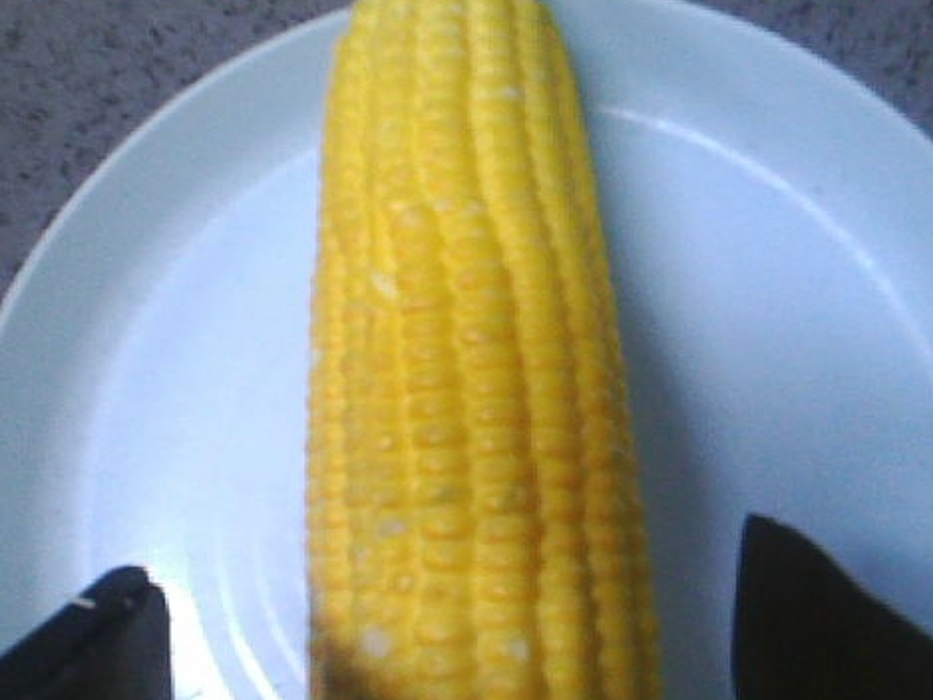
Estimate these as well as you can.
Relative to the gripper's current aim, how far over and up or down is the plate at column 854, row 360? Roughly is fine. 3 inches to the right and 0 inches up
